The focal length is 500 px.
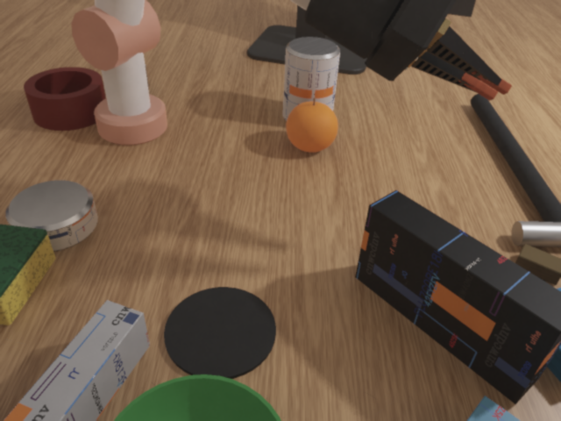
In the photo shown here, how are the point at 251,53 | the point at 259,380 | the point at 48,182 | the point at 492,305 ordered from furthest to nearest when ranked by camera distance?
the point at 251,53 → the point at 48,182 → the point at 259,380 → the point at 492,305

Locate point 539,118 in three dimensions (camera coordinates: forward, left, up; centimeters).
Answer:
(78.1, -40.2, 14.2)

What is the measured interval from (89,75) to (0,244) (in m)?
0.346

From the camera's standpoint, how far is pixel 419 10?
38.8cm

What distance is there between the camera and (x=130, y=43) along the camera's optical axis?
59.8 centimetres

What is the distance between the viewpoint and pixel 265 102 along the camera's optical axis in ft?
2.582

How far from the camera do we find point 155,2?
114.4cm

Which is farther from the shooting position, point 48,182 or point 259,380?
point 48,182

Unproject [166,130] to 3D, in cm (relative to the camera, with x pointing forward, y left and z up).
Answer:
(70.9, 16.1, 11.3)

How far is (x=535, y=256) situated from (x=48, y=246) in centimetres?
48.5

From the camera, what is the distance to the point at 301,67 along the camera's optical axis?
0.669 metres

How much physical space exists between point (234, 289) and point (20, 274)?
0.190 meters

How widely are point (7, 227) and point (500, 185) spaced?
56.4 cm

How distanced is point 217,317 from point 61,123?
0.402 metres

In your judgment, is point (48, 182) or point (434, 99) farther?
point (434, 99)

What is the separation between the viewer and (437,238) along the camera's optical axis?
413 mm

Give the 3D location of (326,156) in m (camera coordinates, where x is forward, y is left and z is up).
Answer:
(0.673, -0.062, 0.072)

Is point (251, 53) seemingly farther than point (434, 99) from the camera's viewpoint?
Yes

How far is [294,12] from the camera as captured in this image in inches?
44.32

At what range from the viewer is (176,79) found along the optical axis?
83.8 centimetres

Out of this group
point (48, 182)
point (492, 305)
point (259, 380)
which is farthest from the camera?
point (48, 182)

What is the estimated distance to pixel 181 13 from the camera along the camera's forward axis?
3.580 ft

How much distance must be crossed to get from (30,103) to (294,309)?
18.88 inches
